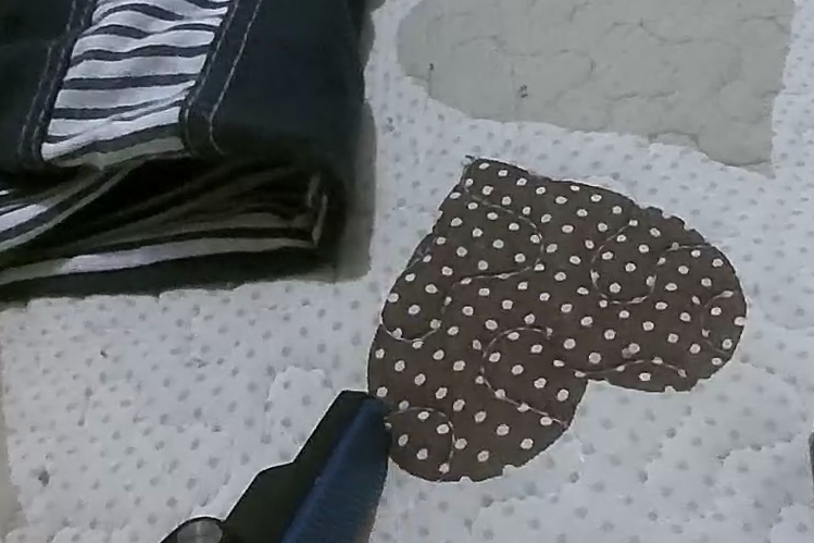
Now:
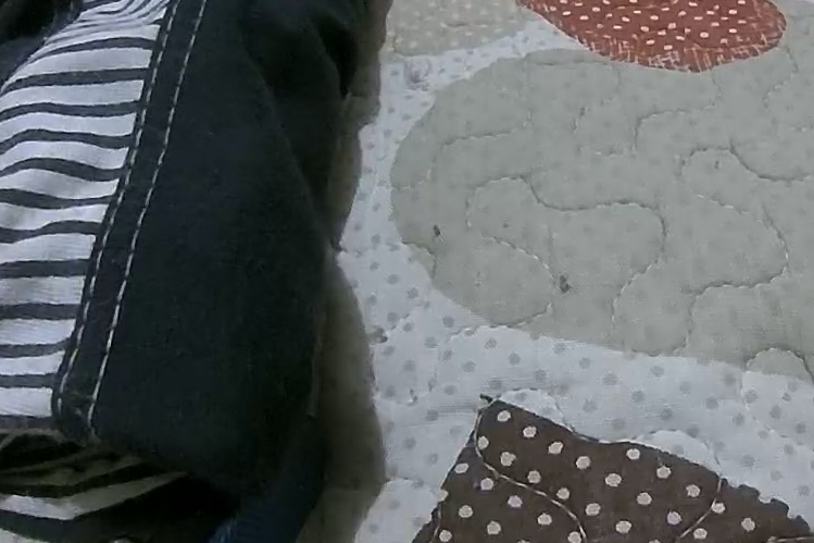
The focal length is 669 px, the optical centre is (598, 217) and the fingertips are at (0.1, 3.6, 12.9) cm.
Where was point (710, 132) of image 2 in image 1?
[625, 15]
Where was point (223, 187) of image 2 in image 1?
[306, 14]
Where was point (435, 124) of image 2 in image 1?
[427, 8]
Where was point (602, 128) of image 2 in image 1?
[548, 12]
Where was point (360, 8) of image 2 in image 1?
out of view
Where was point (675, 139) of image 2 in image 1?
[600, 19]
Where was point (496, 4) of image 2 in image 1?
out of view
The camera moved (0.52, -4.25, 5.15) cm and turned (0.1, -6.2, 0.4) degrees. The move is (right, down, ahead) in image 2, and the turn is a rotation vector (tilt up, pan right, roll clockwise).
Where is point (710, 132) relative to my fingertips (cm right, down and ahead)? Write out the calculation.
In image 1: (625, 15)
Lens distortion: small
Corrected for the turn = (625, 15) rotated by (-0.1, 6.2, -0.4) degrees = (697, 14)
Disparity in y = 14 − 132 = -118 px
Pixels from centre = 14 − 217 = -203 px
Depth = (focal length × move down − pixels from centre × move ahead) ÷ disparity = (669 × (-4.25) − (-203) × 5.15) ÷ (-118) = (-2843.25 − (-1045.45)) ÷ (-118) = -1797.8 ÷ (-118) = 15.2 cm
Right of the camera = (x − centre x) × depth ÷ focal length = (710 − 598) × 15.2 ÷ 669 = 2.5 cm
Down from the camera = (y − centre y) × depth ÷ focal length = (132 − 217) × 15.2 ÷ 669 = -1.9 cm
From the fingertips = (right, down, depth) − fingertips = (2.5, -1.9, 15.2) − (0.1, 3.6, 12.9) = (2.4, -5.5, 2.3) cm
Would closing now pinch that exact spot? no
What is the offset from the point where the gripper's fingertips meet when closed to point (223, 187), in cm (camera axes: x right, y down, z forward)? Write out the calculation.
In image 1: (306, 14)
Lens distortion: too large to triangulate
Depth ≈ 9.0 cm
Right of the camera ≈ -5.7 cm
Down from the camera ≈ -0.4 cm
From the fingertips = (right, down, depth) − fingertips = (-5.7, -0.4, 9.0) − (0.1, 3.6, 12.9) = (-5.8, -4.0, -3.9) cm
Would closing now pinch that exact spot? no
